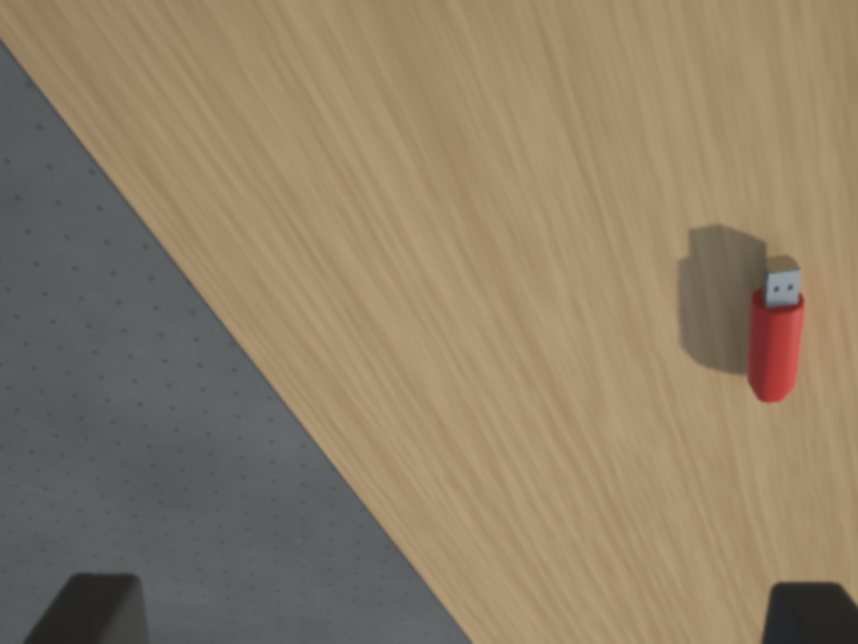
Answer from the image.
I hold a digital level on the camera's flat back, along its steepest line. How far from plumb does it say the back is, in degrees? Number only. 50
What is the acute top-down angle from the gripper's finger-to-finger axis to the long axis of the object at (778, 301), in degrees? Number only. 77
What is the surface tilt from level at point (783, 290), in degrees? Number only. 0
